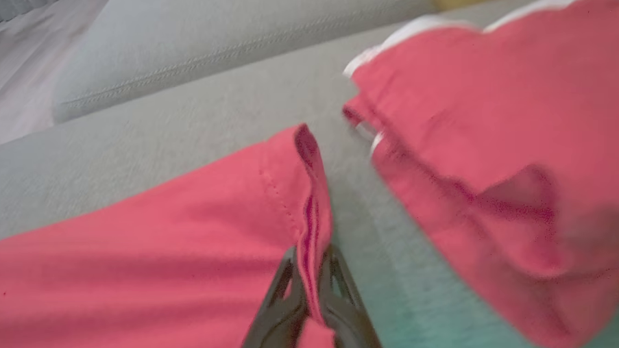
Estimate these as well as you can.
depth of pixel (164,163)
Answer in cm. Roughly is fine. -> 20 cm.
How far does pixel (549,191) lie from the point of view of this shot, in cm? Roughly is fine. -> 8 cm.
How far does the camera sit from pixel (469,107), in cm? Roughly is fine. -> 13 cm.
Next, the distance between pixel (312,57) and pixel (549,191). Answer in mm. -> 224 mm.
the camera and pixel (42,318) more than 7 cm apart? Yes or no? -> Yes.
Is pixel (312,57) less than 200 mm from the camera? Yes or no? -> No.
